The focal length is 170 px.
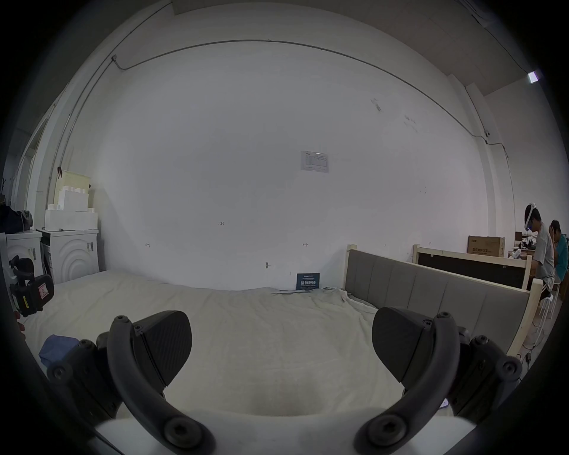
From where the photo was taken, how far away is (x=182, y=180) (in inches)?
42.63

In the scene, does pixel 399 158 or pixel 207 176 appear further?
pixel 399 158

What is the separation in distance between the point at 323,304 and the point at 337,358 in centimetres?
44.6

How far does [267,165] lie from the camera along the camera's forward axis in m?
1.167

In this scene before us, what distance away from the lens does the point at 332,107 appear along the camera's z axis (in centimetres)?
123.0

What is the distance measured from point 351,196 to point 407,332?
132.4 cm

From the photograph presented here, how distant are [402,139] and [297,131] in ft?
3.772

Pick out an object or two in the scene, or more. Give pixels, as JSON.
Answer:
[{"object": "shirt", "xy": [57, 346]}]

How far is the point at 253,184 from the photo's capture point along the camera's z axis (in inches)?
45.49

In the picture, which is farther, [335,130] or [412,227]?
[412,227]

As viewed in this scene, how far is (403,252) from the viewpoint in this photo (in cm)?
133.1

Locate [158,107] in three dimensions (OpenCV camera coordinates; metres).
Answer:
(-1.193, -1.138, 1.015)

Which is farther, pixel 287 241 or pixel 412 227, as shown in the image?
pixel 412 227

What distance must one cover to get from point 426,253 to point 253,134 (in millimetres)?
1859

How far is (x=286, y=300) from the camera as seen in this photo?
0.953 meters

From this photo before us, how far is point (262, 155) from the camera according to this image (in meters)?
1.161

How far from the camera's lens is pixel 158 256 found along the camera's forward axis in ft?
3.462

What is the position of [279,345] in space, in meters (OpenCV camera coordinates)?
(-0.021, 0.432, 0.525)
